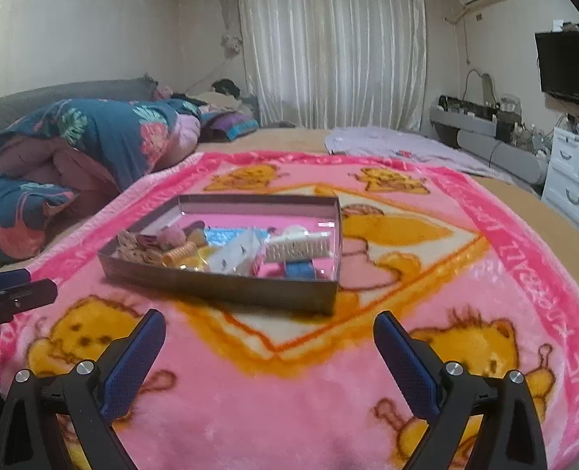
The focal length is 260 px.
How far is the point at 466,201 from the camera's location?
0.488 m

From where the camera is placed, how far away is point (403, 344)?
0.082m

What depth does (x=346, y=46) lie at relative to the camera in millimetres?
2143

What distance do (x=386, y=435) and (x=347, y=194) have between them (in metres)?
0.464

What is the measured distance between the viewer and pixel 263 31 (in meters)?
2.135

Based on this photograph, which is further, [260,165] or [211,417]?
[260,165]

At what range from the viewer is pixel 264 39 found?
2.182m

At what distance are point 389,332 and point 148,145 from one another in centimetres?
72.4

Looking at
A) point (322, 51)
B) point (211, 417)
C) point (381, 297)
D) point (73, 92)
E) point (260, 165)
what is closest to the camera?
point (211, 417)

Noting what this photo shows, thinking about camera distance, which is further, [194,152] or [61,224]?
[194,152]

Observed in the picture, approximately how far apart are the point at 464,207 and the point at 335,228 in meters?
0.331

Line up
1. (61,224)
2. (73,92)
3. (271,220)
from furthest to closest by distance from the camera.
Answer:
(73,92)
(61,224)
(271,220)

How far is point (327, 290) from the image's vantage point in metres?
0.225

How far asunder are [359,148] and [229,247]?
792 millimetres

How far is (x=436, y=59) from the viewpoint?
2072 millimetres

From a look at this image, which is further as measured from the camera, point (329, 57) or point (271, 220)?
point (329, 57)

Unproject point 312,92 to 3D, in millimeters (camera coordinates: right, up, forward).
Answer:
(264, 1514, 2449)

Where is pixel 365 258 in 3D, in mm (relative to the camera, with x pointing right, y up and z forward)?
(99, -30, 322)

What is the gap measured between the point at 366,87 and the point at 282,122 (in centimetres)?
101.2

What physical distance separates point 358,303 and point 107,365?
0.232 m

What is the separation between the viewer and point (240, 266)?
0.257 metres

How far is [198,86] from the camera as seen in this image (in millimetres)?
2416

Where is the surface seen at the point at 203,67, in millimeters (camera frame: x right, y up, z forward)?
(-929, 1909, 2360)
